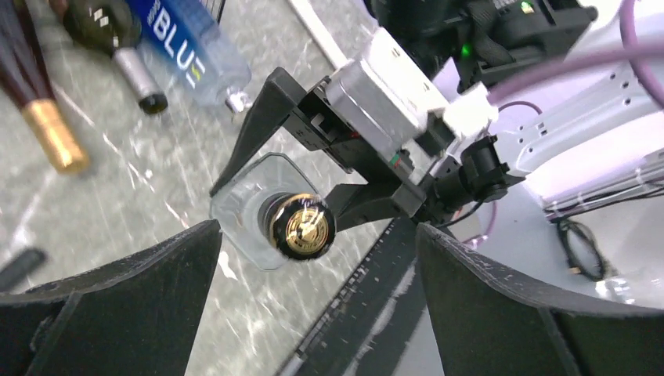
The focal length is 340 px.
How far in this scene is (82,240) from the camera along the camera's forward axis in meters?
0.320

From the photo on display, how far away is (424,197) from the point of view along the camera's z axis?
0.211m

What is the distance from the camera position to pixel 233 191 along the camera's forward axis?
8.60 inches

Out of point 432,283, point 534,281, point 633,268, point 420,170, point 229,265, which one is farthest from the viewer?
point 633,268

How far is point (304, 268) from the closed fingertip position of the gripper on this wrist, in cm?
28.8

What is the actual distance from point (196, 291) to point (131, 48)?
34.4cm

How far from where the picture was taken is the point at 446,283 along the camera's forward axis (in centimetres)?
11.0

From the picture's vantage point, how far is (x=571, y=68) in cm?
25.2

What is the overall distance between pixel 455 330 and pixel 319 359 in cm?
32.6

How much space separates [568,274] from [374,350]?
1.823 ft

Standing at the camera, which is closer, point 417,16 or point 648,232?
point 417,16

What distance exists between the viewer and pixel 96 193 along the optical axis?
34.2 cm

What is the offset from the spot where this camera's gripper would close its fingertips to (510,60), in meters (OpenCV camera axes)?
(0.129, -0.106, 0.080)

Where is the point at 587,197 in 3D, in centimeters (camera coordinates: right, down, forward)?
(55.2, 1.5, 72.0)

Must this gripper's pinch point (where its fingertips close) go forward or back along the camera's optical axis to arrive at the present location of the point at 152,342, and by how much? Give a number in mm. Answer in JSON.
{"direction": "back", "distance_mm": 55}

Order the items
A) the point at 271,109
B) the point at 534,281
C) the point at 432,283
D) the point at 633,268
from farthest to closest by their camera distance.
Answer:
the point at 633,268
the point at 271,109
the point at 432,283
the point at 534,281

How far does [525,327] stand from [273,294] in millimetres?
355

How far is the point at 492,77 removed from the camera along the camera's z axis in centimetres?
23.6

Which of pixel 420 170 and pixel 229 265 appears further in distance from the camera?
pixel 420 170

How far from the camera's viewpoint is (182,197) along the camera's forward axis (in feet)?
1.262

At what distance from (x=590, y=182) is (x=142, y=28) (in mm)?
861

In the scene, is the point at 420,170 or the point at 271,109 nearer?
the point at 271,109

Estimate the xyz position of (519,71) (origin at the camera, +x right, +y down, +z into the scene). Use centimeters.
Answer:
(13.1, -8.2, 23.3)

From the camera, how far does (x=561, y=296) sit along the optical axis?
0.072 meters

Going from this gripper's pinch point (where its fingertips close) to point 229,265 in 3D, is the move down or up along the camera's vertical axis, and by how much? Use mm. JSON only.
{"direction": "down", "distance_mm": 67}

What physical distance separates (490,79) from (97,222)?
1.227 feet

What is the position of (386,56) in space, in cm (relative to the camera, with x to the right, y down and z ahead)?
(2.3, -5.6, 14.2)
